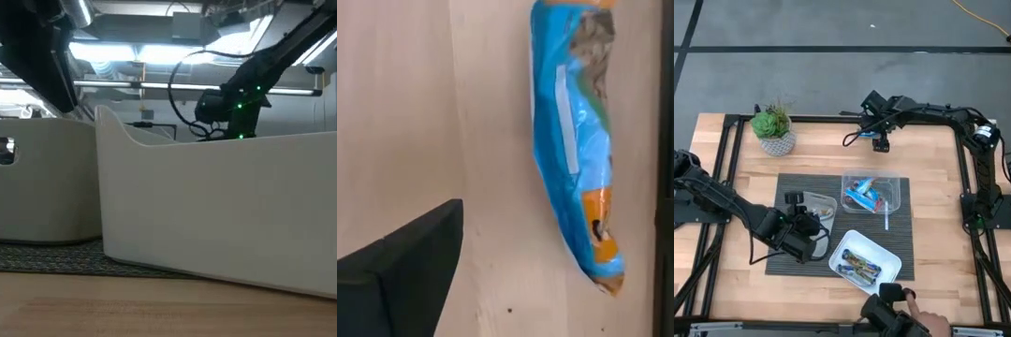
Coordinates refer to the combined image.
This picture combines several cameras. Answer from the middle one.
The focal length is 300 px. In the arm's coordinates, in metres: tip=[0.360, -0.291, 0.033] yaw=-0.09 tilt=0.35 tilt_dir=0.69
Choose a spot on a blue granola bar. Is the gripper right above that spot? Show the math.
Blue granola bar: at (579, 140)
Spot straight below the gripper: (530, 198)
Gap right in the picture ~ 0.013 m
Gap up in the picture ~ 0.028 m
Picture right, in the arm's axes = (cos(yaw), sin(yaw)) = (cos(-0.09), sin(-0.09)) = (0.996, -0.090)
Picture up, in the arm's axes = (-sin(yaw), cos(yaw)) = (0.090, 0.996)
Move = gap right * picture right + gap up * picture up = 0.013 * (0.996, -0.090) + 0.028 * (0.090, 0.996) = (0.015, 0.027) m
Goal = tip + move = (0.360, -0.291) + (0.015, 0.027) = (0.375, -0.264) m
Length of the move = sqrt(0.015**2 + 0.027**2) = 0.031 m
Lined up (within 0.02 m)? 0.031 >= 0.02, so no
